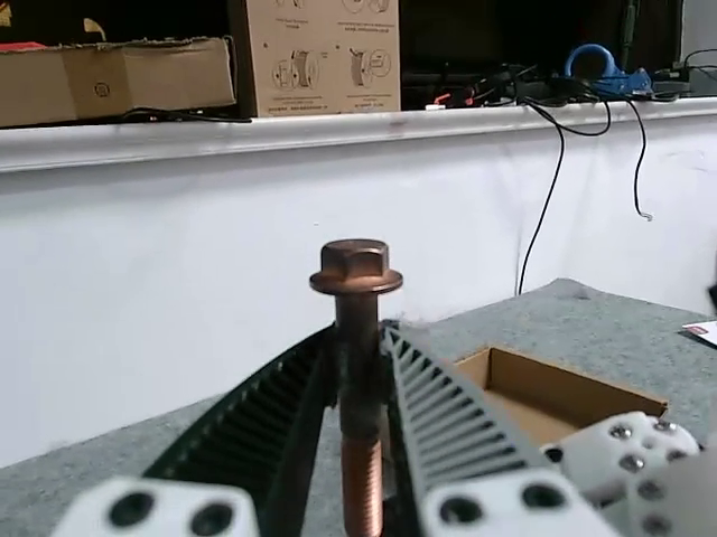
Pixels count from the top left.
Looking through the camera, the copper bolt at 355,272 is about 11.6 cm away.
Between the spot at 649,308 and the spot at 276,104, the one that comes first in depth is the spot at 276,104.
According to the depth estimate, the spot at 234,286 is 51.3 cm from the camera.
